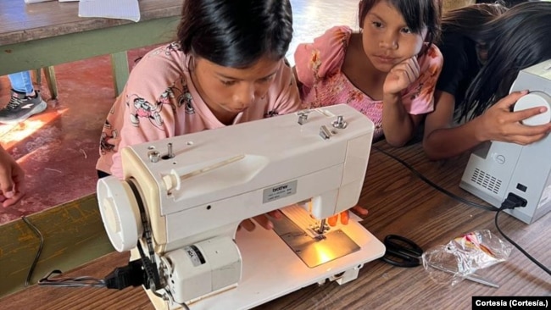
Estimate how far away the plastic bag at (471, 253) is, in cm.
90.7
